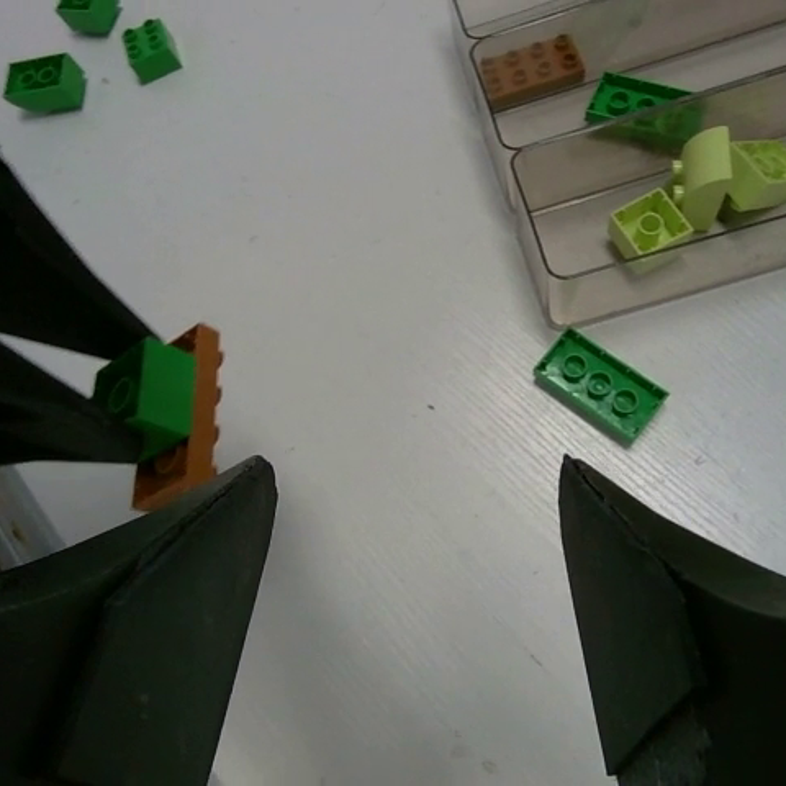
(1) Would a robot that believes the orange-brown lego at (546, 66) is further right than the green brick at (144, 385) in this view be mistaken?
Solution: No.
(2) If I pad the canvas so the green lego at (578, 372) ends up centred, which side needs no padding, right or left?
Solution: Left.
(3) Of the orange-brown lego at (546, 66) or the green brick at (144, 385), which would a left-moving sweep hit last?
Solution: The green brick.
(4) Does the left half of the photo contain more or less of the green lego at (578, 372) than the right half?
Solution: Less.
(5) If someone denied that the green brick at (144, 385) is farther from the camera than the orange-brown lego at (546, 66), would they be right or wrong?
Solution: Right.
